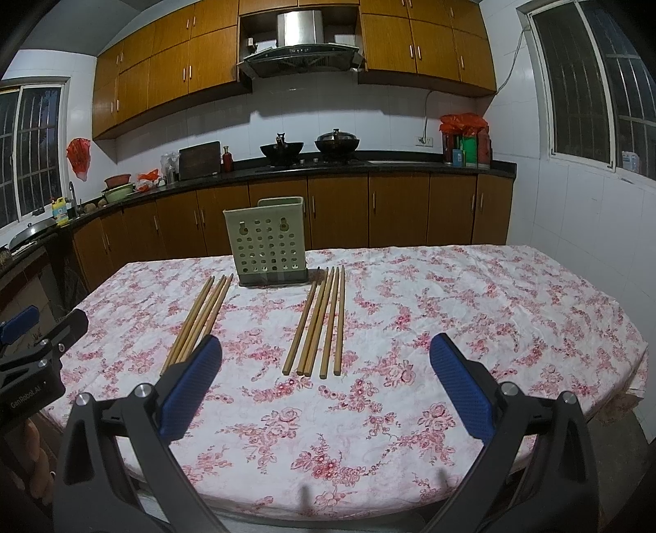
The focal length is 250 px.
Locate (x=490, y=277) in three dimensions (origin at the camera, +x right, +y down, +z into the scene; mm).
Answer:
(336, 20, 436)

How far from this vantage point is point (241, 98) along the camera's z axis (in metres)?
1.708

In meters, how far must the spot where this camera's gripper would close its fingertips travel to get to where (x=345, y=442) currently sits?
0.131

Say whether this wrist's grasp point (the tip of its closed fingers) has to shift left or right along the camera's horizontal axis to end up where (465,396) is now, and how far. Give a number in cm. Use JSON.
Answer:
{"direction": "right", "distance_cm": 5.2}

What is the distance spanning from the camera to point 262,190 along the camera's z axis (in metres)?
1.512

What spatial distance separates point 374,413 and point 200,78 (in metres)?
2.131

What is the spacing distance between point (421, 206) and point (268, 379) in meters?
1.577

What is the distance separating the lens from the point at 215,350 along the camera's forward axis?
10.9 centimetres

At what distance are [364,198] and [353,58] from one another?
1106 millimetres

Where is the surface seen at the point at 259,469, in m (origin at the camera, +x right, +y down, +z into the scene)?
(-0.056, 0.170, 0.156)

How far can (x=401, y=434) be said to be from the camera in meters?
0.186

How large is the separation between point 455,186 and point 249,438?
1.775 metres

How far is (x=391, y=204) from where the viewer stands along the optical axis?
5.128 feet

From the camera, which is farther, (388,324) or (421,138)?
(421,138)

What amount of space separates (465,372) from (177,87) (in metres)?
2.231

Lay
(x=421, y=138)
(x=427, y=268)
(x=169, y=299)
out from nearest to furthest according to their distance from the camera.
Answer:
(x=169, y=299) < (x=427, y=268) < (x=421, y=138)

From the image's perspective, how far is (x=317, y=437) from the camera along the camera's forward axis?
190 mm

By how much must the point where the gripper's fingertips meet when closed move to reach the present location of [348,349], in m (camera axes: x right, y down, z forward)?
(0.026, 0.063, 0.166)

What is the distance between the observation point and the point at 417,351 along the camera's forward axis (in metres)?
0.280

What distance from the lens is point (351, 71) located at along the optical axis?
163.1 cm

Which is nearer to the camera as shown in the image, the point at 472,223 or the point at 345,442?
the point at 345,442

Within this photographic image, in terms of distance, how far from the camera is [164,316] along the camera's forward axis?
0.360 meters

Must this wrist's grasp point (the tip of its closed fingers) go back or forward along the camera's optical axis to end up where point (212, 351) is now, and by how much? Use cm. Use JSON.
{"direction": "back", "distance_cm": 2.4}

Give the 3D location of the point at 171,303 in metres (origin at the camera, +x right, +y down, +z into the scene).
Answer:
(-0.284, 0.066, 0.396)

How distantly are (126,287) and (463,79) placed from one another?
2.301m

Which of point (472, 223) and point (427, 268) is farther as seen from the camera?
point (472, 223)

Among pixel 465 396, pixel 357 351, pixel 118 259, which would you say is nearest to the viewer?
pixel 465 396
